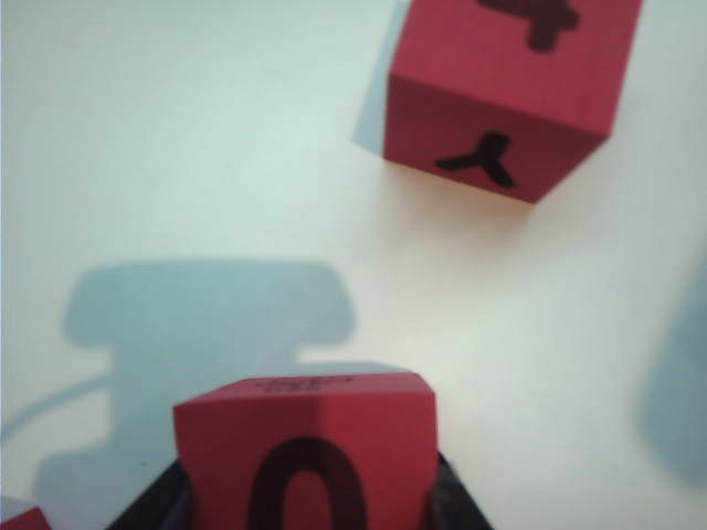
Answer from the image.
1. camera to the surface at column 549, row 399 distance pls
146mm.
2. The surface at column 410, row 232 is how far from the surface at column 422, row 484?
80mm.
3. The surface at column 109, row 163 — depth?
160mm.
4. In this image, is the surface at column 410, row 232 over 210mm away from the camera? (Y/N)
N.
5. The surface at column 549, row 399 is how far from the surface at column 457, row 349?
30mm.
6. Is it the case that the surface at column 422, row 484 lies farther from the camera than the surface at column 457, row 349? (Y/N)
N.
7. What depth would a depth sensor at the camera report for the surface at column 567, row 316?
150mm.
